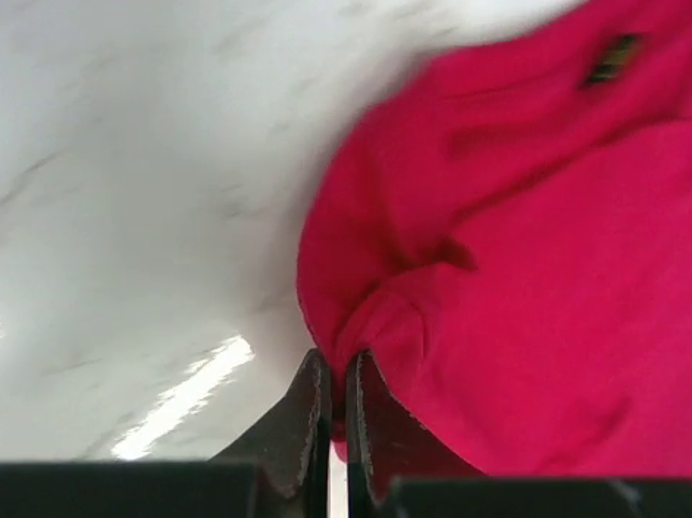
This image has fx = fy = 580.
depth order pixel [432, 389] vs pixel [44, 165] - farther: pixel [432, 389]
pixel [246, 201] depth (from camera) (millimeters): 148
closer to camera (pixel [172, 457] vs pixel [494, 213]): pixel [172, 457]
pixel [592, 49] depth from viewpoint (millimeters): 193
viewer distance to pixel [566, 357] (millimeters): 254
